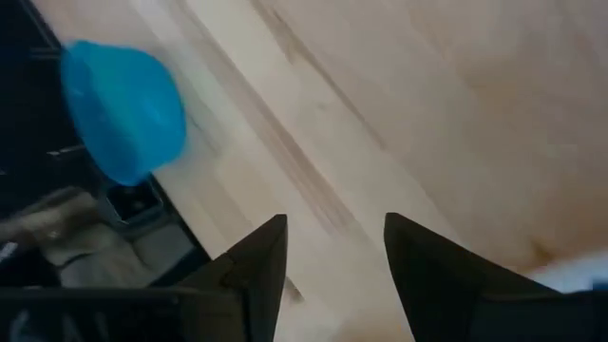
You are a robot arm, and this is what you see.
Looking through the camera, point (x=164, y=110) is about 0.26 m away.
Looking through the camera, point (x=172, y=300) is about 0.03 m away.
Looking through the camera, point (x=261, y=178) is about 0.22 m away.
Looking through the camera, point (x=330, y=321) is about 0.23 m away.
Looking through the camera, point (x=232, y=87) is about 0.21 m away.
